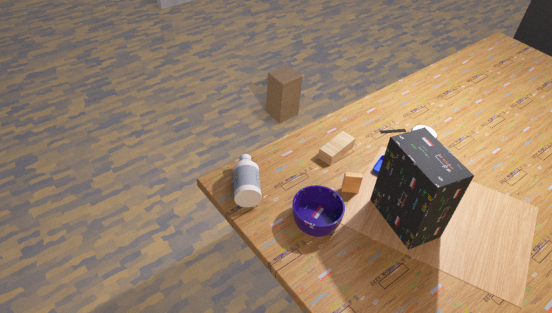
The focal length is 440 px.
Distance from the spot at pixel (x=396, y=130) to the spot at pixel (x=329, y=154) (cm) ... 25.3 cm
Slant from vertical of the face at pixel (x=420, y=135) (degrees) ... 90°
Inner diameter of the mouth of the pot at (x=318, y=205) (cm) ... 11.0 cm
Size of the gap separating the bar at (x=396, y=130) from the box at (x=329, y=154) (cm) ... 10.6 cm
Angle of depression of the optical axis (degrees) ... 44°
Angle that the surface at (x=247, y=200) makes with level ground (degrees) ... 90°
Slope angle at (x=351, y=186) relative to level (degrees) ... 90°
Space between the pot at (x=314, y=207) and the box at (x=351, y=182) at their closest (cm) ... 5.0 cm
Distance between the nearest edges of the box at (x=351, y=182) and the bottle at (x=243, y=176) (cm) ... 20.1 cm
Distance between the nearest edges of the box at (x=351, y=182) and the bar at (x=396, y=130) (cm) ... 23.4 cm
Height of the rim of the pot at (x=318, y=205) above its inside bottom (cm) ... 4.7 cm
